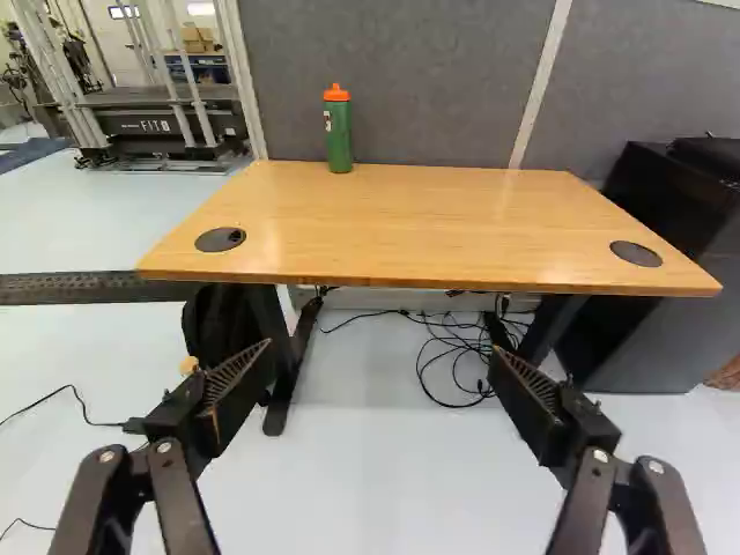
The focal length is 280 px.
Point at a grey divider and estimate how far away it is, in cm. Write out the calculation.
Position in the image: (437, 72)
Opposite edges: (256, 83), (531, 83)
Apparent size = 531 − 256 = 275 px
Physical size ≈ 80.2 cm
Distance from the camera = focal length × physical size / apparent size = 280 × 80.2 / 275 = 81.7 cm
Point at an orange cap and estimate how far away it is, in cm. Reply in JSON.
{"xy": [335, 95], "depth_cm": 71.4}
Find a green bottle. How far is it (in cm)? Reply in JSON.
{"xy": [338, 121], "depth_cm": 75.0}
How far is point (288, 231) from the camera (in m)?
0.573
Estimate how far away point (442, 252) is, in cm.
53.2
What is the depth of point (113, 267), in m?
1.580
